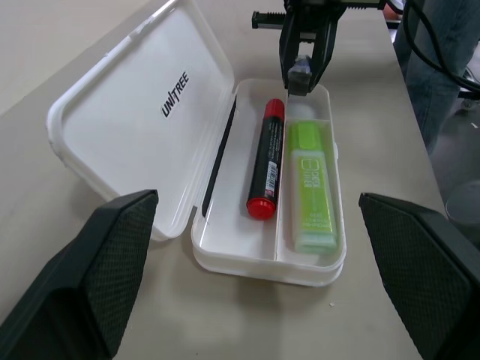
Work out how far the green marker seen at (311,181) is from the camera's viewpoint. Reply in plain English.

The green marker seen at (311,181) is at a depth of 20.0cm.

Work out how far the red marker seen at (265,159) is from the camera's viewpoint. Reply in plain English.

The red marker seen at (265,159) is at a depth of 20.6cm.

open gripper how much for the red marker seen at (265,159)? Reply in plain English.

The width of the red marker seen at (265,159) is 1.8cm.

